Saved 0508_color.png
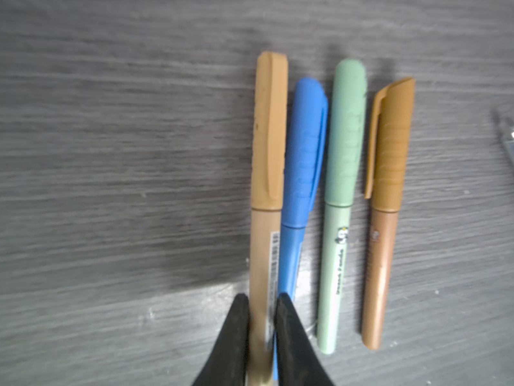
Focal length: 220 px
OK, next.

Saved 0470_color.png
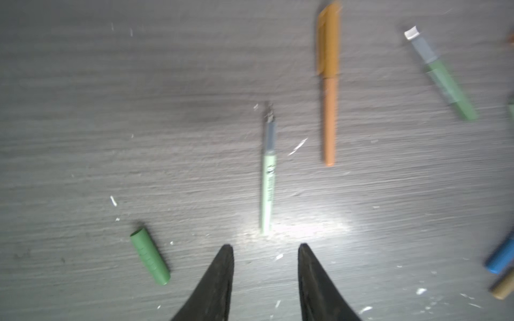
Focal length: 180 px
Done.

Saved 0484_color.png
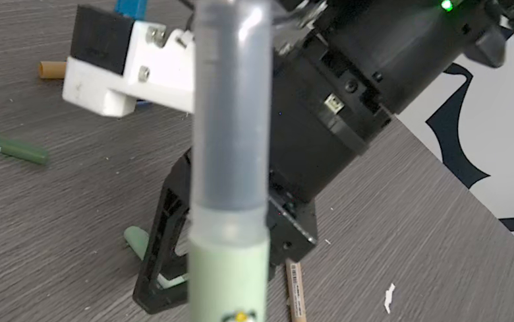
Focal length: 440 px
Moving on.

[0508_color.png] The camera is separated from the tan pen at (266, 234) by 8.3 cm.
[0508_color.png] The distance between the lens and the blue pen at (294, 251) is 9.8 cm.
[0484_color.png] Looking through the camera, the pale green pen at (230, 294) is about 6.0 cm away.
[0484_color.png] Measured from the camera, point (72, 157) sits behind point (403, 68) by 13.3 cm.
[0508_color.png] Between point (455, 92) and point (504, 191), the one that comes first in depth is point (455, 92).
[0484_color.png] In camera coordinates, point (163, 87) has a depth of 21.2 cm.
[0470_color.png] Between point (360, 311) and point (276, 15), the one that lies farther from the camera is point (360, 311).
